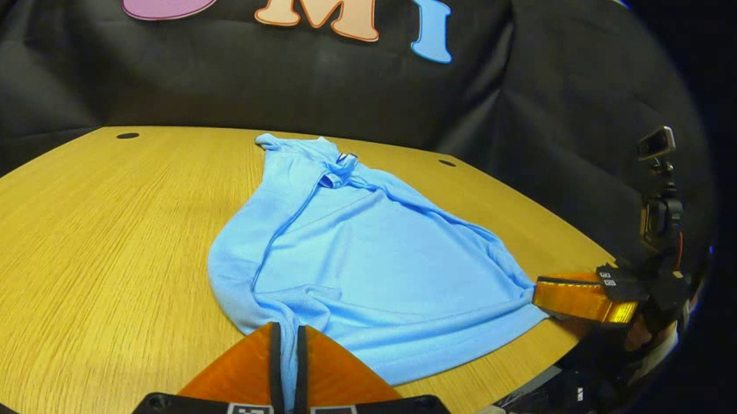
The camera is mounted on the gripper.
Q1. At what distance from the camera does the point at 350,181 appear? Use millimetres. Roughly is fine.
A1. In camera coordinates, the point at 350,181 has a depth of 388 millimetres.

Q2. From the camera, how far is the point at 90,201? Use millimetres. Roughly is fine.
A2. The camera sees the point at 90,201 at a depth of 187 millimetres.

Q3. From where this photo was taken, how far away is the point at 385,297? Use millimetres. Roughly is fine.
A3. The depth at the point at 385,297 is 204 millimetres.

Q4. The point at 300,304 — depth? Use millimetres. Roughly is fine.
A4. From where the picture was taken, the point at 300,304 is about 163 millimetres away.

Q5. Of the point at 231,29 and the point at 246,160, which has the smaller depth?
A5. Between the point at 231,29 and the point at 246,160, the one more in the foreground is the point at 246,160.

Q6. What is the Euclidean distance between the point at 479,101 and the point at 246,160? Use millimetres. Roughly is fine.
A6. A straight line from the point at 479,101 to the point at 246,160 would be 816 millimetres long.

